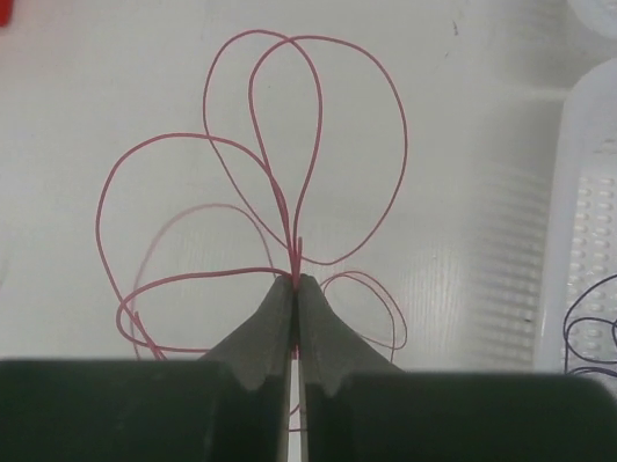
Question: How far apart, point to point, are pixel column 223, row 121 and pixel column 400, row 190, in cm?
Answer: 16.6 cm

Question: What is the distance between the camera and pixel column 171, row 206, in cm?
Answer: 39.7 cm

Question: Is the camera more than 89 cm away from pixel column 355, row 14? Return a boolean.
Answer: false

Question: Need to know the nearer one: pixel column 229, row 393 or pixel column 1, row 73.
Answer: pixel column 229, row 393

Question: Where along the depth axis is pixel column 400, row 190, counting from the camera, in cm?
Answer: 37.1 cm

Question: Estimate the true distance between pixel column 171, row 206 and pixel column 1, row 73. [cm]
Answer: 23.2 cm

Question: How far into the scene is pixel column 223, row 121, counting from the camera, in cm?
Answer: 40.0 cm

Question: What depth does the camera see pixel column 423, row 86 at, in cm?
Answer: 37.9 cm

